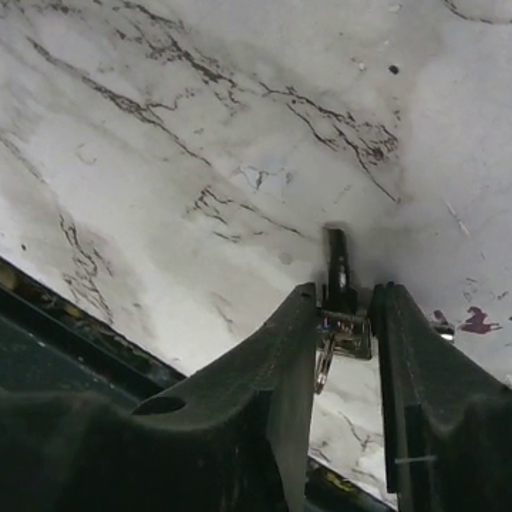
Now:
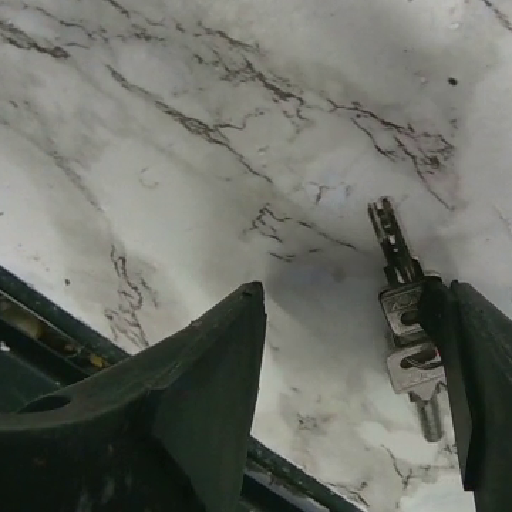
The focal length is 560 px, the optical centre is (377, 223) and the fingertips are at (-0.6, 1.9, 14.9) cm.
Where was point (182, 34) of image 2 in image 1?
[100, 7]
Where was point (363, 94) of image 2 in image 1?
[297, 79]
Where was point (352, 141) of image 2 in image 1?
[289, 127]
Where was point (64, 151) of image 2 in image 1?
out of view
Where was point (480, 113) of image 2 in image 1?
[424, 104]
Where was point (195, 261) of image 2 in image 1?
[142, 236]
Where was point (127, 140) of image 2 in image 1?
[59, 114]
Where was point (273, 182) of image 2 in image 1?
[212, 165]
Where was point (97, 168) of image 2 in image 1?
[34, 141]
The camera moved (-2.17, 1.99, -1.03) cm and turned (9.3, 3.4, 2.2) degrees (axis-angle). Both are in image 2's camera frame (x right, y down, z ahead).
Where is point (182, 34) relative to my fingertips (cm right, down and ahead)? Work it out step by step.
Same point in image 1: (100, 7)
Lens distortion: small
Without the rotation = (100, 7) rotated by (-9.3, -3.4, -2.2) degrees = (65, 112)
Disparity in x = 65 - 182 = -117 px
Pixels from centre = 65 - 377 = -312 px
Depth = (focal length × move right - pixels from centre × move ahead) / disparity = (560 × (-2.17) - (-312) × (-1.03)) / (-117) = (-1215.2 - 321.36) / (-117) = -1536.56 / (-117) = 13.1 cm
Right of the camera = (x - centre x) × depth / focal length = (182 - 377) × 13.1 / 560 = -4.6 cm
Down from the camera = (y - centre y) × depth / focal length = (34 - 223) × 13.1 / 560 = -4.4 cm
Offset = (right, down, depth) - fingertips = (-4.6, -4.4, 13.1) - (-0.6, 1.9, 14.9) = (-4.0, -6.3, -1.8) cm
Between the fingers? no
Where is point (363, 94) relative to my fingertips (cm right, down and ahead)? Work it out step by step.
Same point in image 1: (297, 79)
Lens distortion: small
Without the rotation = (297, 79) rotated by (-9.3, -3.4, -2.2) degrees = (262, 176)
Disparity in x = 262 - 363 = -101 px
Pixels from centre = 262 - 377 = -115 px
Depth = (focal length × move right - pixels from centre × move ahead) / disparity = (560 × (-2.17) - (-115) × (-1.03)) / (-101) = (-1215.2 - 118.45) / (-101) = -1333.65 / (-101) = 13.2 cm
Right of the camera = (x - centre x) × depth / focal length = (363 - 377) × 13.2 / 560 = -0.3 cm
Down from the camera = (y - centre y) × depth / focal length = (94 - 223) × 13.2 / 560 = -3.0 cm
Offset = (right, down, depth) - fingertips = (-0.3, -3.0, 13.2) - (-0.6, 1.9, 14.9) = (0.3, -4.9, -1.7) cm
Between the fingers? no
